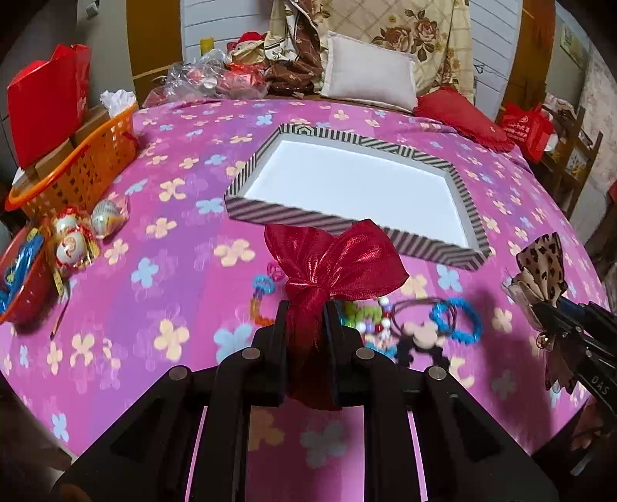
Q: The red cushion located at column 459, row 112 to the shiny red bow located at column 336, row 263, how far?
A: Looks like 91.6 centimeters.
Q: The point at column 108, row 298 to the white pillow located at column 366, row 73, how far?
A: Looks like 104.1 centimeters.
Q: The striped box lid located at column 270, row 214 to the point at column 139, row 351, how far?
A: Looks like 20.0 centimeters.
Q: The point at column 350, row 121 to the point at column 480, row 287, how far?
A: Looks like 47.0 centimeters.
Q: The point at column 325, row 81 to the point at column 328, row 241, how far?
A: Looks like 91.5 centimeters.
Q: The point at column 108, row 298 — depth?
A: 19.9 centimeters.
